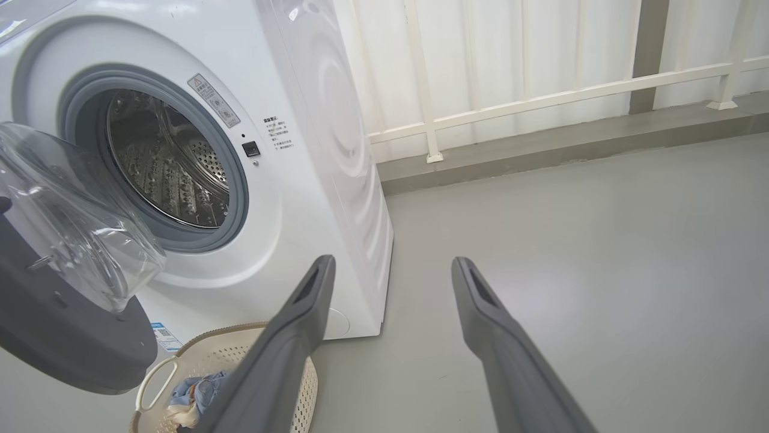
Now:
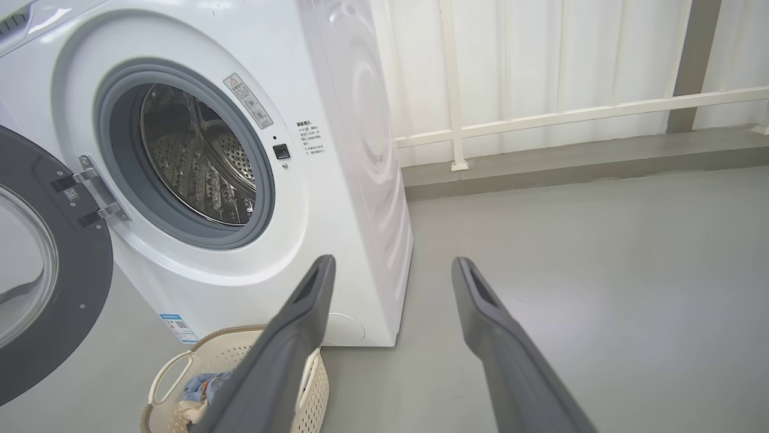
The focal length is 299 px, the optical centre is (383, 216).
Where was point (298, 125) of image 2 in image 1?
[265, 121]
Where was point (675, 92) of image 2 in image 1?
[634, 74]
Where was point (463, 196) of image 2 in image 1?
[440, 187]
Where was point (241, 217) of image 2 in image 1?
[218, 220]
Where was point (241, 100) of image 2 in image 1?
[207, 100]
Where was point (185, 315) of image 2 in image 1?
[167, 322]
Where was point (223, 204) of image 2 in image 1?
[198, 209]
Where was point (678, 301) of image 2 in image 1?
[644, 270]
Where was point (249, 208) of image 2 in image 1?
[225, 211]
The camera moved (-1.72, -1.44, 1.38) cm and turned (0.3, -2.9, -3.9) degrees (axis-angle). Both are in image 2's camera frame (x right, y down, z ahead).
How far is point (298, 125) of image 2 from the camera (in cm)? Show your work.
In image 1: (265, 121)
Lens distortion: small
Corrected for the turn = (265, 121) rotated by (-0.3, 2.9, 3.9) degrees = (289, 117)
Parallax in x = 289 - 298 = -9 px, too small to triangulate
Estimated depth: about 40.4 cm
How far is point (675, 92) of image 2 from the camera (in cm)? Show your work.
In image 1: (634, 74)
Lens distortion: too large to triangulate
Estimated depth: about 94.4 cm
